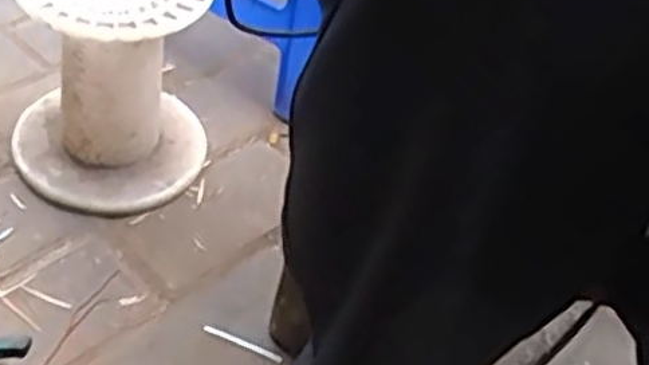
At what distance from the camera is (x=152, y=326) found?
0.82 metres

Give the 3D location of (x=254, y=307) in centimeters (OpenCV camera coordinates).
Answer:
(-7.0, 12.0, 84.9)

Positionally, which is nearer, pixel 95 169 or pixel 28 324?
pixel 28 324

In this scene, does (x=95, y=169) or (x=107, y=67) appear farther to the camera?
(x=95, y=169)

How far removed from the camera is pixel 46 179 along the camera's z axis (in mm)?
912

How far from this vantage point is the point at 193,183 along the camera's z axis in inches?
38.09

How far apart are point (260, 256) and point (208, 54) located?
361 millimetres

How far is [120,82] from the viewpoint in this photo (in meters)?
0.86

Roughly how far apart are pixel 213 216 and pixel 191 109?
0.17 metres

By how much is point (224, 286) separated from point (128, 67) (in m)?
0.24

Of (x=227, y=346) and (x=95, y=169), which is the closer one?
(x=227, y=346)

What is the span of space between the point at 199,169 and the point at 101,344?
251mm

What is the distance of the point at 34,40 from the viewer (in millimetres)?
1138

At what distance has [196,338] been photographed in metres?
0.82

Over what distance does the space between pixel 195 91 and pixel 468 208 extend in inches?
34.79

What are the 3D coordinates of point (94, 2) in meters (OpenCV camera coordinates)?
(-0.219, -0.171, 0.794)

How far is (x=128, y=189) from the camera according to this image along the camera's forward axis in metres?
0.91

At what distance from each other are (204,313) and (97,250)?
13.2 cm

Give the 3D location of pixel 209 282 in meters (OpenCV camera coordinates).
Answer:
(-0.115, 0.099, 0.868)

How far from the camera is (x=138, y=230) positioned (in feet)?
2.96

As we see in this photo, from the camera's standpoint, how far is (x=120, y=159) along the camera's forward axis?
0.93m
